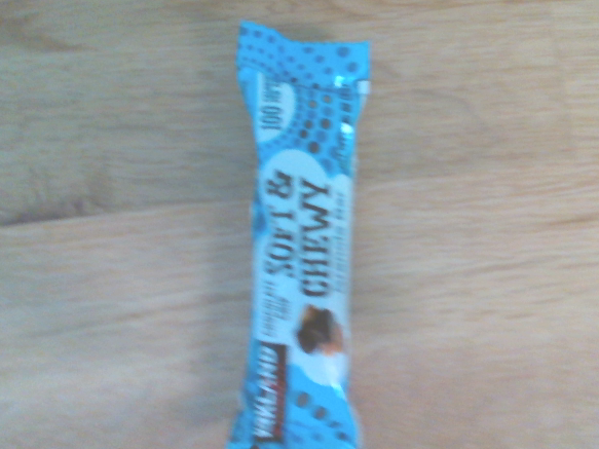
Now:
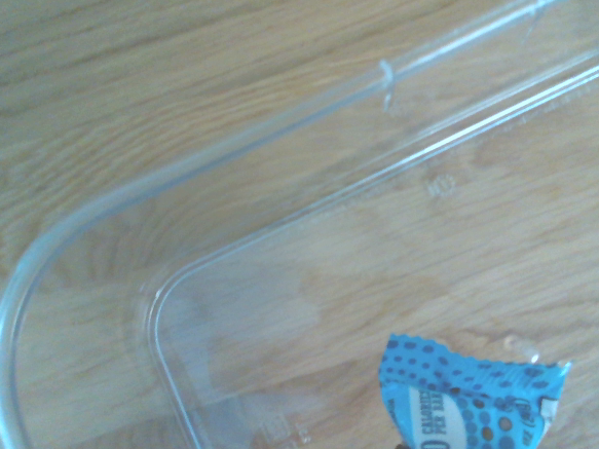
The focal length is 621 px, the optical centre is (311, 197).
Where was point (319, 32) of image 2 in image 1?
out of view
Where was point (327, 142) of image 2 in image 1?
out of view
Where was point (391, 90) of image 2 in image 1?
out of view
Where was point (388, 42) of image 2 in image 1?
out of view
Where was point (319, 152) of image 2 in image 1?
out of view
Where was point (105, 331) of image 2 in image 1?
out of view
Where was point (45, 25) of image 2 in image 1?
out of view
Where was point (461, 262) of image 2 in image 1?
out of view
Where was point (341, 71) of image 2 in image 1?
out of view
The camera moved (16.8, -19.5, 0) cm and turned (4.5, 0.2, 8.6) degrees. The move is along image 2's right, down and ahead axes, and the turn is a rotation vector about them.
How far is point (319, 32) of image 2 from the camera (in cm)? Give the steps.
Match in image 1: out of view, so can't triangulate
Depth by eye ≈ 24.0 cm
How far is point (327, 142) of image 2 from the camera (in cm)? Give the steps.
Match in image 1: out of view, so can't triangulate
Depth by eye ≈ 23.6 cm
